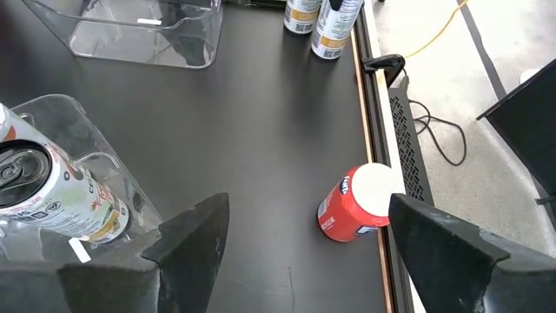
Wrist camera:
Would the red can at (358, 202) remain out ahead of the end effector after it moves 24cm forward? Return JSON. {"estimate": false}
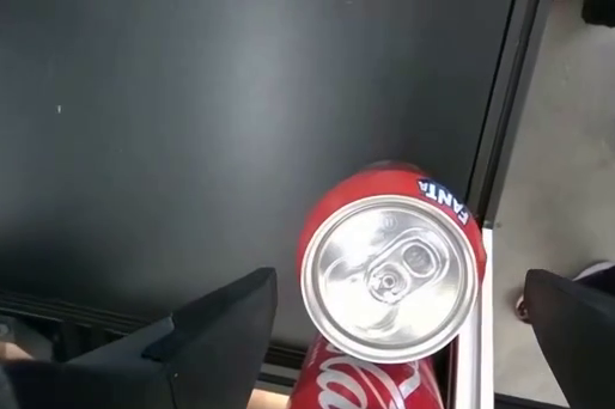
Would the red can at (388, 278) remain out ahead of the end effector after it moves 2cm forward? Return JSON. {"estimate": false}
